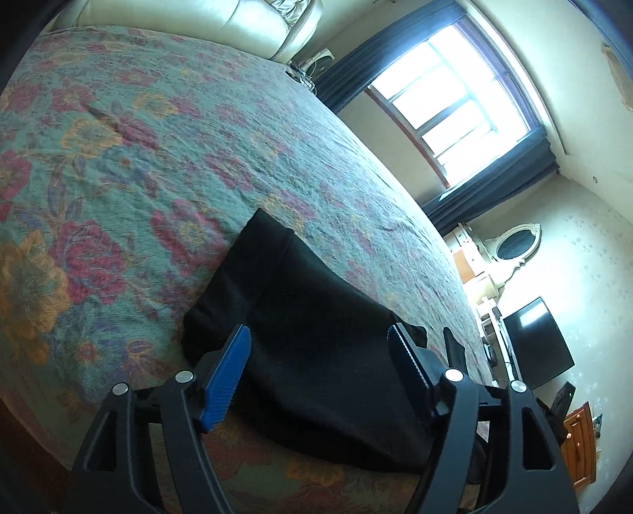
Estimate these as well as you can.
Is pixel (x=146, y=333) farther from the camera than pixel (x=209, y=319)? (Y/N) N.
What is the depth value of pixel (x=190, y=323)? Approx. 13.5 cm.
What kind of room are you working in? A bedroom
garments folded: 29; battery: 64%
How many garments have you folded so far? I have folded 29 garments so far.
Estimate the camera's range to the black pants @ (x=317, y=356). Approx. 19.1 cm.
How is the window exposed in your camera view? Bright and overexposed
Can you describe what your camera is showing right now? Your gripper is over a bed with a floral cover and a piece of black cloth lying on it, with a bright window, dark curtains and a dark screen in the background.
